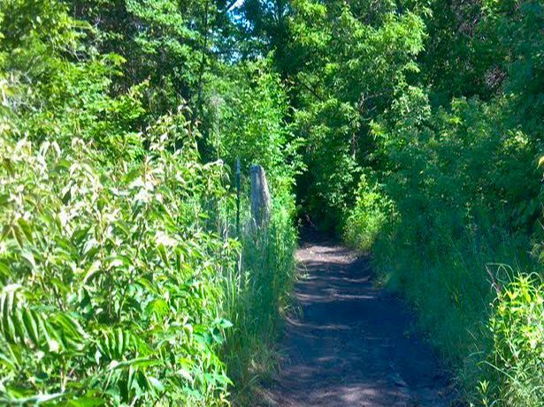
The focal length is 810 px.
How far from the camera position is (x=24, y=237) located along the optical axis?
316 centimetres

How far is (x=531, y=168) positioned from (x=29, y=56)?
5950mm

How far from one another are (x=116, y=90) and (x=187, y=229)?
12.7 metres

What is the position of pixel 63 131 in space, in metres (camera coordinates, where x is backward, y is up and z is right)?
(-8.71, 0.76, -2.19)

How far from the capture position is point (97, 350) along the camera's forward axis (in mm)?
3624

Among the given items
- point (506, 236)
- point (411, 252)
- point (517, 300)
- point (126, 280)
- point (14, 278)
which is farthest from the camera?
point (411, 252)

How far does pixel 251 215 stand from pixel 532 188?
4.02 meters

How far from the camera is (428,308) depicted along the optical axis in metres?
10.8

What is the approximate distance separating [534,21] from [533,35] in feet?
0.82

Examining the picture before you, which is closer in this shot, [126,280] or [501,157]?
[126,280]

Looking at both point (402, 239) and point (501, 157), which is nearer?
point (501, 157)

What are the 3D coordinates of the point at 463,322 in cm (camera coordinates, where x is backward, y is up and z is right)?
(-881, -133, 212)

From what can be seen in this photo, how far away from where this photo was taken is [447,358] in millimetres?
8691

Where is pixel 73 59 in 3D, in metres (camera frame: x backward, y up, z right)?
(-14.09, 2.45, -3.36)

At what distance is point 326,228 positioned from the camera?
24.6 m

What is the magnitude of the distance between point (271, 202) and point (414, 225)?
2790 millimetres

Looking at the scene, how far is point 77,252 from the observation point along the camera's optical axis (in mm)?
3682

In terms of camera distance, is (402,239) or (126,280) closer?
(126,280)

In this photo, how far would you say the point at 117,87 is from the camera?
17679mm

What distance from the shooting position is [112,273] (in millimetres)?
3802

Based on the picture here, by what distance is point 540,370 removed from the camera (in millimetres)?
5631

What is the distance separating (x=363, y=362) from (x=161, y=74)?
12049 mm

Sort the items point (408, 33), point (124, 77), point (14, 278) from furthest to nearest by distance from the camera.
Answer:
point (408, 33) → point (124, 77) → point (14, 278)
